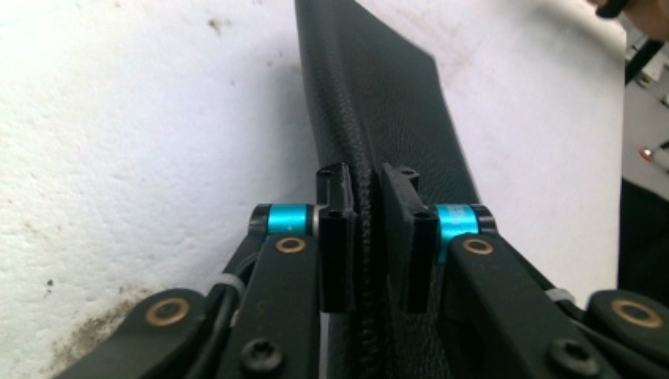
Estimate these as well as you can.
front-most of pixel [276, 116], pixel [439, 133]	pixel [276, 116]
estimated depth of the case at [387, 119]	6.6 in
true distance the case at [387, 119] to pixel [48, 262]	5.6 in
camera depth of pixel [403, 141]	6.6 in
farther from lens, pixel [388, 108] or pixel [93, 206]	pixel [388, 108]
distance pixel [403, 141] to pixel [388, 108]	0.8 in
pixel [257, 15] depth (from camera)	7.8 in
